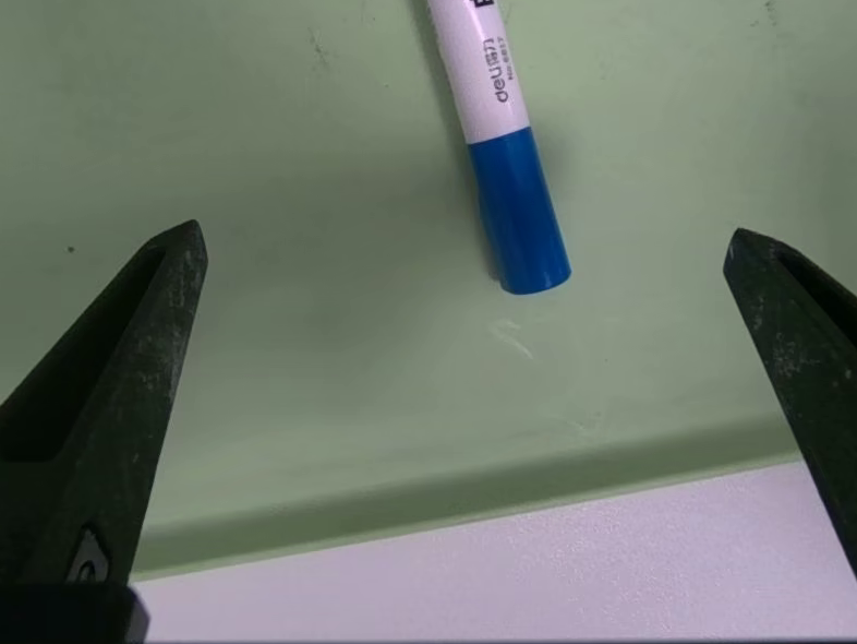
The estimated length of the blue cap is 3.8 cm.
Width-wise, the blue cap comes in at 1.7 cm.
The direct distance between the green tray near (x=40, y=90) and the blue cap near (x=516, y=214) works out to 11.8 cm.
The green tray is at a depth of 16.9 cm.
